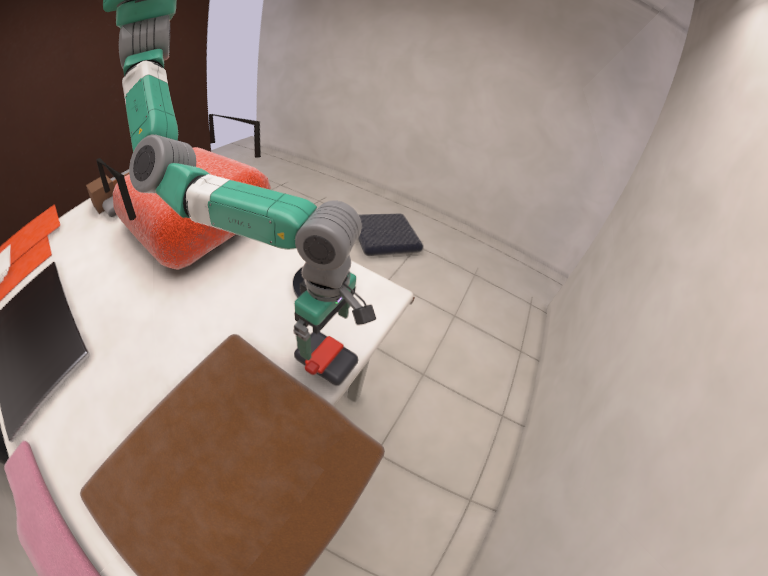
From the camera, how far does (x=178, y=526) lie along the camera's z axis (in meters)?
0.31

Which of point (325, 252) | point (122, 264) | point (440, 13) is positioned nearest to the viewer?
point (325, 252)

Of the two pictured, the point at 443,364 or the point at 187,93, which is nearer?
the point at 443,364

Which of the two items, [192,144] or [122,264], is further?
[192,144]

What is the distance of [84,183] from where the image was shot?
1446mm

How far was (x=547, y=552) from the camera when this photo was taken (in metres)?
0.55

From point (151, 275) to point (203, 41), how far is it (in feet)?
8.72

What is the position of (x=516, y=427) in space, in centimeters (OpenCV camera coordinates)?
(71.6, 75.3, 135.8)

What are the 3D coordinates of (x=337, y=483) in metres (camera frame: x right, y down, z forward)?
(-0.089, 0.375, 0.475)

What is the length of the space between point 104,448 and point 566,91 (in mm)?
2944

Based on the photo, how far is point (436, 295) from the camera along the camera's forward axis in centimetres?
195.8

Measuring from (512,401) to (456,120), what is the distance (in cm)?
216.2

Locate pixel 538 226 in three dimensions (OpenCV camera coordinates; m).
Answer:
(1.368, -0.545, 2.326)

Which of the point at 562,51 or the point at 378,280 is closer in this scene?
the point at 378,280

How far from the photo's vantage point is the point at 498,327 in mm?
1849

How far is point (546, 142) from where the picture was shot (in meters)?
1.88

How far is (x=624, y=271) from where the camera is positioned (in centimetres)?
105.8

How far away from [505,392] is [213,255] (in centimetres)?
157.5

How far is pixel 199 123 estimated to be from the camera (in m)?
2.27

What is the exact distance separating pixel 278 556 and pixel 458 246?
7.794 feet

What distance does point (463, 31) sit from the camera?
5.353 ft

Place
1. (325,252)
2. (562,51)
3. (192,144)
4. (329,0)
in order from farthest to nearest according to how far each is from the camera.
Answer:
(192,144) > (329,0) > (562,51) > (325,252)

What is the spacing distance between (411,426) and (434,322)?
68.7 centimetres
